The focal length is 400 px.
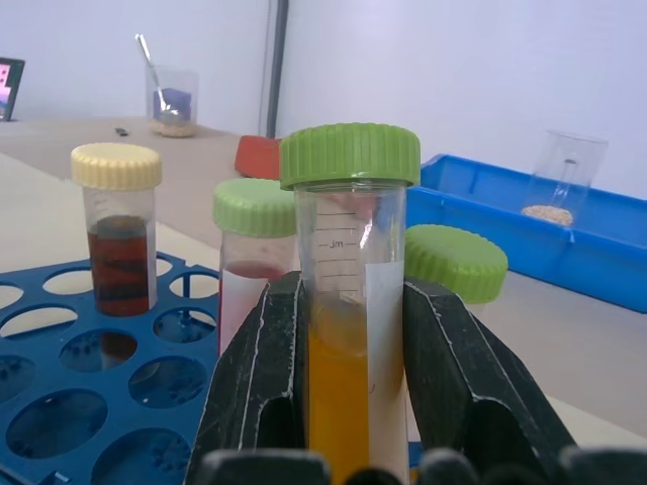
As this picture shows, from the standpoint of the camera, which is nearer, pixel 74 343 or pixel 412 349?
pixel 412 349

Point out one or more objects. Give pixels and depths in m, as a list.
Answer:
- partly hidden green cap [457,261]: 0.114 m
- yellow-orange tube [349,334]: 0.083 m

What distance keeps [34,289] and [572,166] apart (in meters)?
0.499

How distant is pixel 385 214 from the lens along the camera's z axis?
83 mm

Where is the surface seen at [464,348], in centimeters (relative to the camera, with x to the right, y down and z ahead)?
(2.3, 1.7, 6.5)

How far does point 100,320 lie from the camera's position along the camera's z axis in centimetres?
17.8

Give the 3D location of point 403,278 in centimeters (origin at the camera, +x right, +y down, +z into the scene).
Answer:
(1.9, 0.9, 9.3)

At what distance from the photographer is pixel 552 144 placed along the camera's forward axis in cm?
44.8

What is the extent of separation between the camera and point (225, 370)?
0.210 ft

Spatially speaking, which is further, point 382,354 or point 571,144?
point 571,144

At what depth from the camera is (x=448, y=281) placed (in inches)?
4.45

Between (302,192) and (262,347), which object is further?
(302,192)

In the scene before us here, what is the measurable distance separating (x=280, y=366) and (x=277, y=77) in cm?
99.8

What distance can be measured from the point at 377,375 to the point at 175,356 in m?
0.109

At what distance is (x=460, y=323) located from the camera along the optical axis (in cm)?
7.1

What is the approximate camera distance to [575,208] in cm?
45.6

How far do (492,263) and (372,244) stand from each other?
52 millimetres

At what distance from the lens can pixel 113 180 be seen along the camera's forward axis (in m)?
0.157
